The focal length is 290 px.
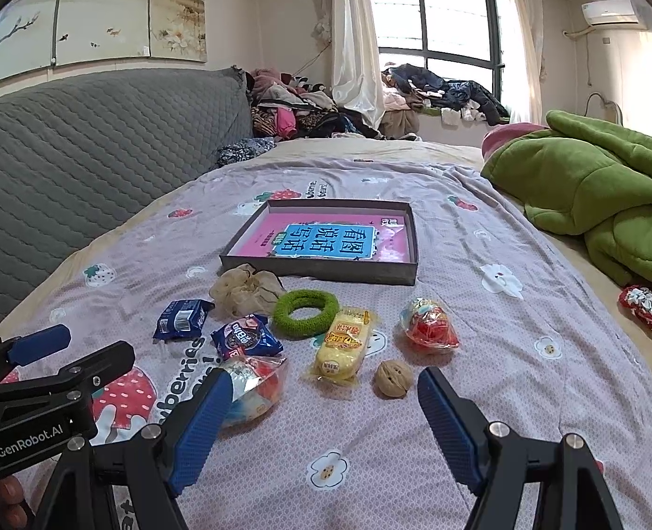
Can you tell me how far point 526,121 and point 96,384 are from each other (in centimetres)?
312.2

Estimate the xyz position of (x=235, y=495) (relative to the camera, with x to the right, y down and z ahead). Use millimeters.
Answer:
(-68, 168, 155)

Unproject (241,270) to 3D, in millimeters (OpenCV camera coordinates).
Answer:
(-106, 6, 351)

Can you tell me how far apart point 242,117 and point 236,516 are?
1892mm

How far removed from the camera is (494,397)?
210 mm

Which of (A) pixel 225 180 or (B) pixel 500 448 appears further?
(A) pixel 225 180

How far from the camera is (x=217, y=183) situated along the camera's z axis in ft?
2.853

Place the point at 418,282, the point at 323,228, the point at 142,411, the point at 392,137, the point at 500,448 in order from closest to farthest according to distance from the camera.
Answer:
the point at 500,448
the point at 142,411
the point at 418,282
the point at 323,228
the point at 392,137

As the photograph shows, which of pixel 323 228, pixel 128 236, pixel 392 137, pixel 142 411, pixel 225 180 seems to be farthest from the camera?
pixel 392 137

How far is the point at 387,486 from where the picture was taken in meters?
0.162

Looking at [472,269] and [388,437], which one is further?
[472,269]

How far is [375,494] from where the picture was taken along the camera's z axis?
0.517 ft

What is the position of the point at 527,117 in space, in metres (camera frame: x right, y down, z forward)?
(1.881, -1.459, 1.988)

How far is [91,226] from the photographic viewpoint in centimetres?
64.5

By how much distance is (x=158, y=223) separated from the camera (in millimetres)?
650

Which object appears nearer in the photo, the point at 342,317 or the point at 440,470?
the point at 440,470

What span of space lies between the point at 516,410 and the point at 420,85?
3186 millimetres

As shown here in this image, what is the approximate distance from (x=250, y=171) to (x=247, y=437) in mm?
968

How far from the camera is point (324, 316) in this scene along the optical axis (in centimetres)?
30.9

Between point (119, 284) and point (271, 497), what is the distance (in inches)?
17.90

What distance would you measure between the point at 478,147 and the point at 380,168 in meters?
2.290

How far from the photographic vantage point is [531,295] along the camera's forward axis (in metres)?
0.334

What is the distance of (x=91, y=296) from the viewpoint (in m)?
0.400
